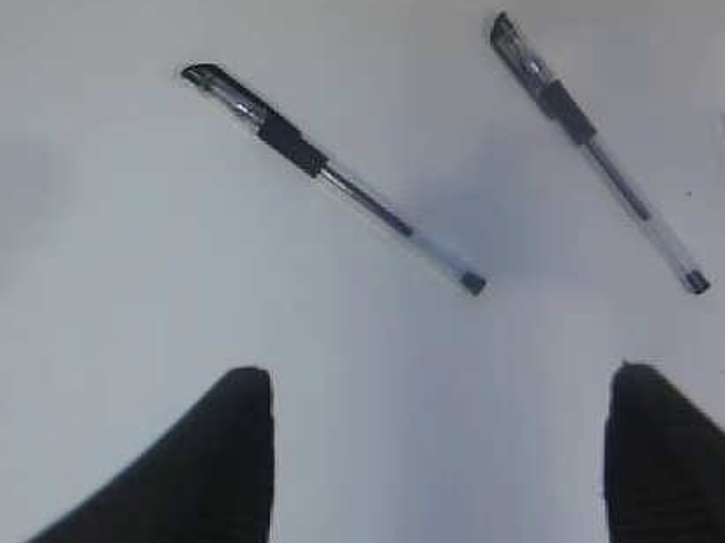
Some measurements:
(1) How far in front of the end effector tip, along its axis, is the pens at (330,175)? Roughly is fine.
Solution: 9 inches
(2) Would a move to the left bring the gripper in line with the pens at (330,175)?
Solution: yep
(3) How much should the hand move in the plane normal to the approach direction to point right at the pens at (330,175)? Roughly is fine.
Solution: left 2 inches; down 2 inches
